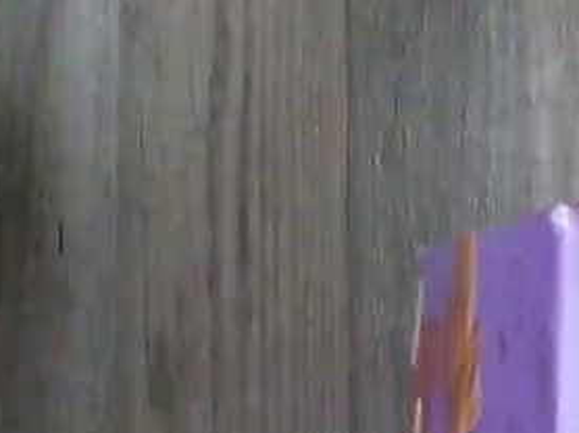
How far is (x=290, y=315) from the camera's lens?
0.555 metres

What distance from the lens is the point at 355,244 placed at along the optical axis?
1.826ft

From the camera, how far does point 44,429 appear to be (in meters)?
0.556

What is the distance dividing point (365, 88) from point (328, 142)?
0.097ft

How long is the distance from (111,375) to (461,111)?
19.5 cm

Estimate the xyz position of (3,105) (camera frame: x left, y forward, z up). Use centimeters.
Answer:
(12.7, 57.1, 4.9)

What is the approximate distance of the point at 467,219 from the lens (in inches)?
21.82

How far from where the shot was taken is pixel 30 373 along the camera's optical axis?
1.834ft

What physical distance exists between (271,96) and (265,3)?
43 millimetres

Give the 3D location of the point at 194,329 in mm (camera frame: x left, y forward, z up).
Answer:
(42, 557, -50)

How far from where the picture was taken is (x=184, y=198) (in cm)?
56.3

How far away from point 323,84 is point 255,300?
102mm

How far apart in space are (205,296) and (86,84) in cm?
10.9

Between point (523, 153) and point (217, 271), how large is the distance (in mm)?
147

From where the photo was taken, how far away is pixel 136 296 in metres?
0.560

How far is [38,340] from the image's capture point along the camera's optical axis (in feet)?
1.838

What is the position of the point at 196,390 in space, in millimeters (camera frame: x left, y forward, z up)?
(41, 554, -77)

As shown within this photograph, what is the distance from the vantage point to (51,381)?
1.831 ft
